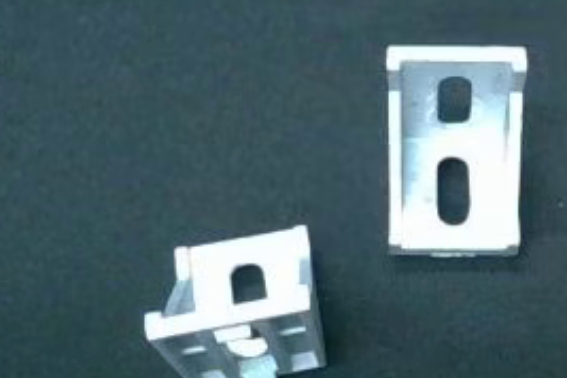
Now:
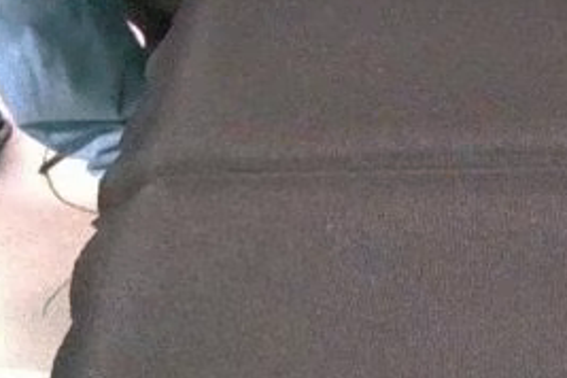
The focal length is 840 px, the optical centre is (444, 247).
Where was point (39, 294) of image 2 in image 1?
out of view
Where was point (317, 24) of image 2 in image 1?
out of view
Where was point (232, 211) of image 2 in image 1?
out of view
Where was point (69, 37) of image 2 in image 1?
out of view
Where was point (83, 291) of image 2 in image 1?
out of view
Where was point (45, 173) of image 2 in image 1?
out of view
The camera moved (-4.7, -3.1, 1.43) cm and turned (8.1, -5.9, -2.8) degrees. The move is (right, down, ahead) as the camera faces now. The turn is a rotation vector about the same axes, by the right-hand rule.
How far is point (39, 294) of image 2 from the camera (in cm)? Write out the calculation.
In image 1: out of view, so can't triangulate
Depth by eye ~ 107.1 cm
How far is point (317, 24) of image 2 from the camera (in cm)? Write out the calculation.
In image 1: out of view, so can't triangulate
Depth by eye ~ 31.7 cm
